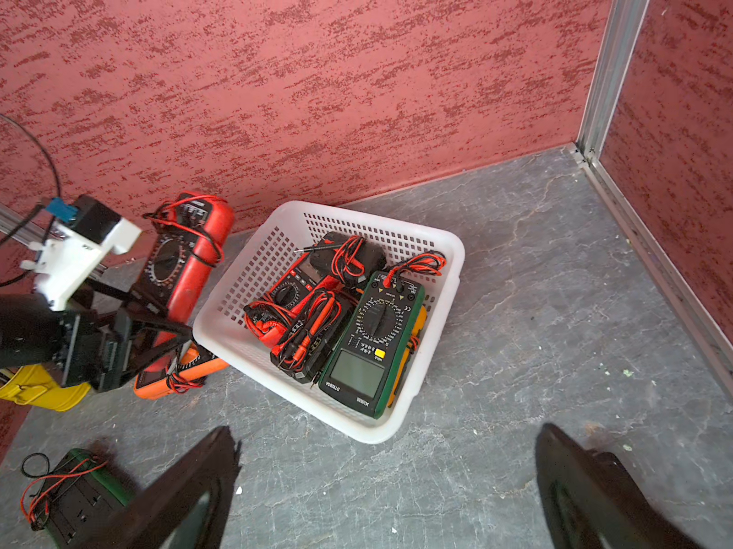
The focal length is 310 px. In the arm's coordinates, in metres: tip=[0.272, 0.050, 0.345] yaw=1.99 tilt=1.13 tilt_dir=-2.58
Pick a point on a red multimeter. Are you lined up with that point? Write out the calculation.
Red multimeter: pixel (194, 266)
Where the gripper would land if it went straight down: (464, 498)
Error right in the picture ≈ -0.239 m
Error up in the picture ≈ 0.183 m
Picture right, in the arm's axes = (cos(yaw), sin(yaw)) = (cos(1.99), sin(1.99)) = (-0.407, 0.913)
Picture up, in the arm's axes = (-sin(yaw), cos(yaw)) = (-0.913, -0.407)
Move = error right × picture right + error up × picture up = -0.239 × (-0.407, 0.913) + 0.183 × (-0.913, -0.407) = (-0.070, -0.293) m
New position = tip + move = (0.272, 0.050) + (-0.070, -0.293) = (0.202, -0.243) m
Distance to move = √((-0.070)² + (-0.293)²) = 0.301 m
Lined up (within 0.02 m)? 0.301 ≥ 0.02, so no
